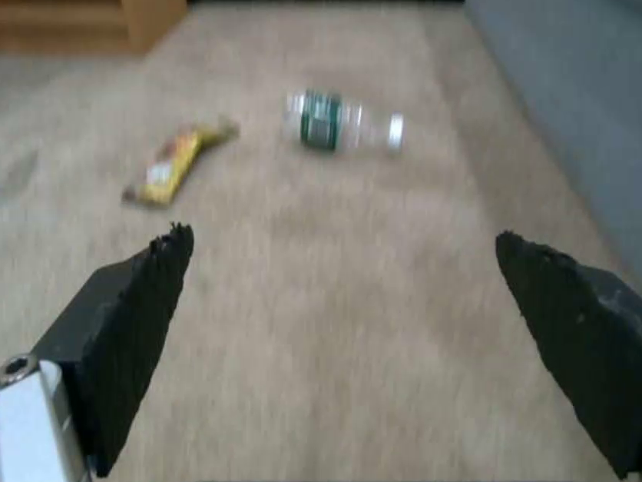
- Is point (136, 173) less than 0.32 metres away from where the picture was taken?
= Nope.
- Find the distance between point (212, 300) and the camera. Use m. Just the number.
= 0.388
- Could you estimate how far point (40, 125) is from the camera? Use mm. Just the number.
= 644
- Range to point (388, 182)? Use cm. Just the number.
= 52.3
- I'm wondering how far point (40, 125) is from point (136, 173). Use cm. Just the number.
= 25.4
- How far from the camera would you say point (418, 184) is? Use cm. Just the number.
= 52.3
